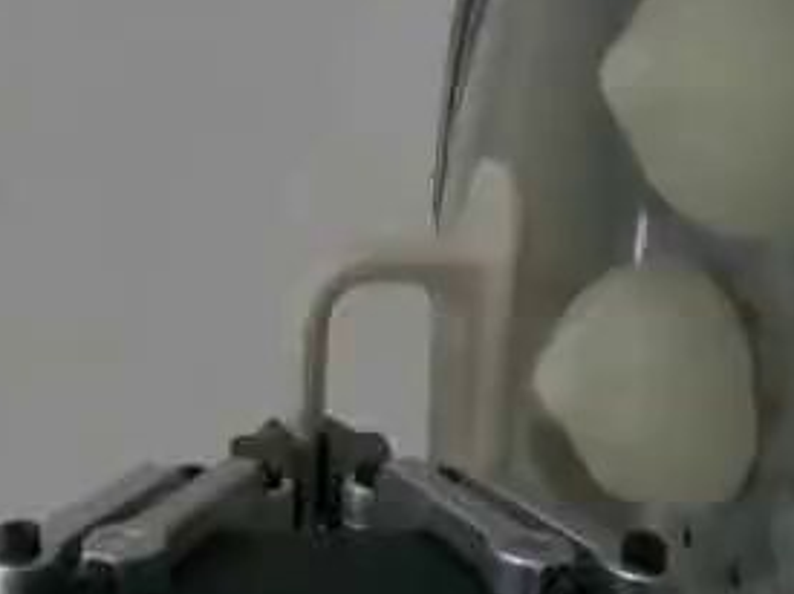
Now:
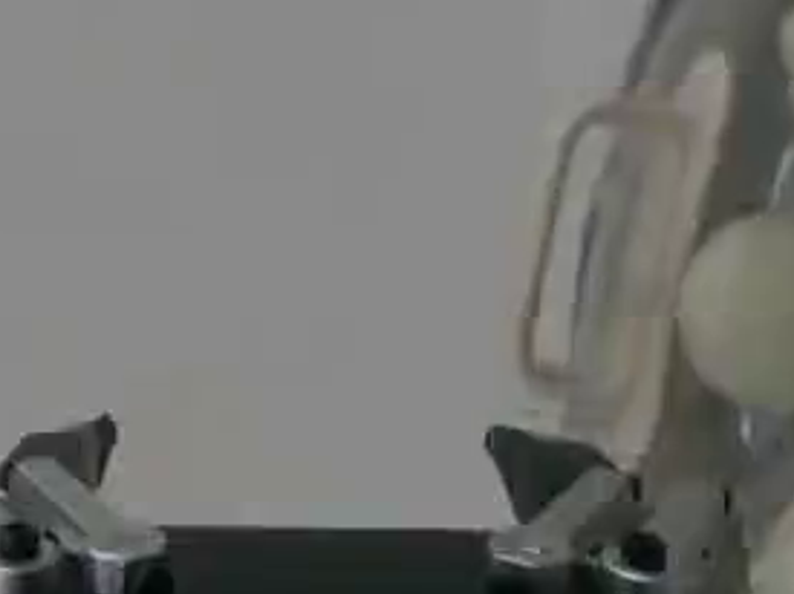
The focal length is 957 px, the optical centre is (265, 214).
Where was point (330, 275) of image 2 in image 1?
[141, 397]
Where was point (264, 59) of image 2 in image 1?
out of view
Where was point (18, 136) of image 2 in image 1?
out of view
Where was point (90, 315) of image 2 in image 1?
out of view
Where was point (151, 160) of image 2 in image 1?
out of view
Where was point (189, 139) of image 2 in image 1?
out of view
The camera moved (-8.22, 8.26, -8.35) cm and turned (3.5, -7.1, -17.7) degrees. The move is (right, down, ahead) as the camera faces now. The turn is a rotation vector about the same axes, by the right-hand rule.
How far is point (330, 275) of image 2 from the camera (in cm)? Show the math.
In image 1: (141, 397)
Lens distortion: small
With the camera's turn undone = (141, 397) rotated by (-3.5, 7.1, 17.7) degrees = (199, 426)
Disparity in y = 426 - 275 = 151 px
Pixels from centre = 426 - 214 = 212 px
Depth = (focal length * move down - pixels from centre * move ahead) / disparity = (957 * 8.26 - 212 * (-8.35)) / 151 = (7904.82 - (-1770.2)) / 151 = 9675.02 / 151 = 64.1 cm
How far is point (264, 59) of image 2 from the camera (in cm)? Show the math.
In image 1: out of view, so can't triangulate
Depth by eye: about 64.1 cm
